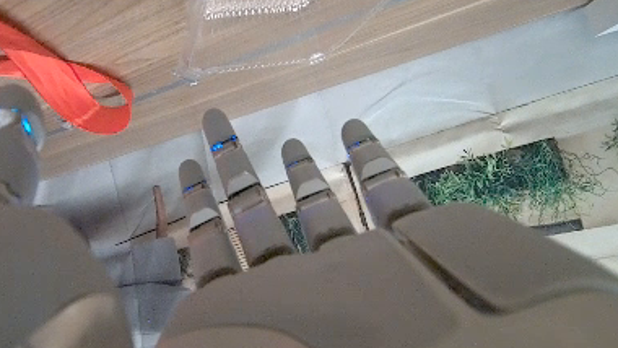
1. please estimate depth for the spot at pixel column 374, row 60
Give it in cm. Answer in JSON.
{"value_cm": 56.9}
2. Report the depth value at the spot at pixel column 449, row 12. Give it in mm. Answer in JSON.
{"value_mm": 455}
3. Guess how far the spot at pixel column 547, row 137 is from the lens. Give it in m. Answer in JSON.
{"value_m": 0.623}
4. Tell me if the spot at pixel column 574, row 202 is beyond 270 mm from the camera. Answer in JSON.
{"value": true}
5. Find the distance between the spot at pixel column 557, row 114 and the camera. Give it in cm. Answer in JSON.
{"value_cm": 62.1}
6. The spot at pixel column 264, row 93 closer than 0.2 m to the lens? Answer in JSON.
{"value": false}
